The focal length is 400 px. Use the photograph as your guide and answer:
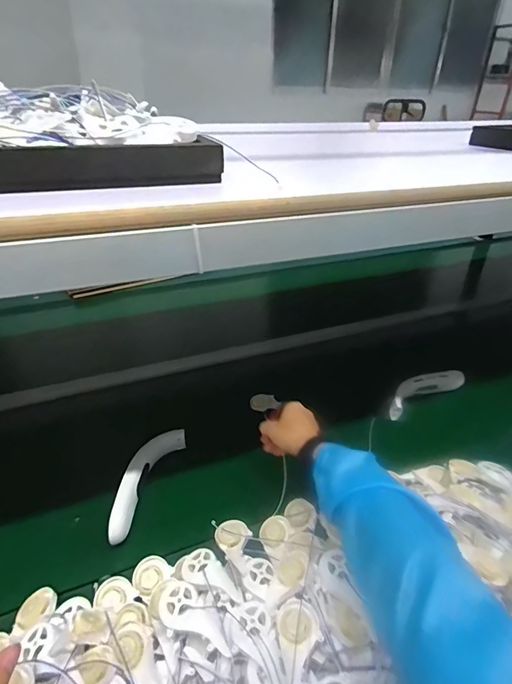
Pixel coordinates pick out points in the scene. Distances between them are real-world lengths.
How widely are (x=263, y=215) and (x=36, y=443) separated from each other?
1320 mm

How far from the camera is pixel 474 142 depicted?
0.773 m

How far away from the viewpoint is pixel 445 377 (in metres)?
0.820

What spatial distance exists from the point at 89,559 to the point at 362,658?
0.370 metres

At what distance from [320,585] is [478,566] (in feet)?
0.649

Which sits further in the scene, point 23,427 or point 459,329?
point 459,329

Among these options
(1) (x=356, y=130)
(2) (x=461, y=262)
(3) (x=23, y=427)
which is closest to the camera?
(1) (x=356, y=130)

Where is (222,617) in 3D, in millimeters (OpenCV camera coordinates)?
(-36, 302, 439)

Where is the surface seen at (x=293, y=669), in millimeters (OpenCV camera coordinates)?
(37, 320, 392)

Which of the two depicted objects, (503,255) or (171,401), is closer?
(171,401)

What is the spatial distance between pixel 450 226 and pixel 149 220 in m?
1.852

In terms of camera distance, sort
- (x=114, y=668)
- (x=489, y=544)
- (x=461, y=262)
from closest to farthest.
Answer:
(x=114, y=668), (x=489, y=544), (x=461, y=262)

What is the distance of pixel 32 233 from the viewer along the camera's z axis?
0.287 metres

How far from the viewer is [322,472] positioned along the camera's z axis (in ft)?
1.547

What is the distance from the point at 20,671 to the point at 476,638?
40.5 centimetres

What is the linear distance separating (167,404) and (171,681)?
3.741 feet

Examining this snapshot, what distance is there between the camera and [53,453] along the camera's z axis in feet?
4.472

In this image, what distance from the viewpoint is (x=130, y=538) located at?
57.5 centimetres

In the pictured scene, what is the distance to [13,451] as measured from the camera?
1.312 metres

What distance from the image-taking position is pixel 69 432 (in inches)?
54.05

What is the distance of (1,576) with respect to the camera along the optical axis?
1.716 ft

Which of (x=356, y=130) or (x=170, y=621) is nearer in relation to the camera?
(x=170, y=621)

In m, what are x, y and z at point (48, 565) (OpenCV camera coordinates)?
(-0.282, 0.304, 0.545)
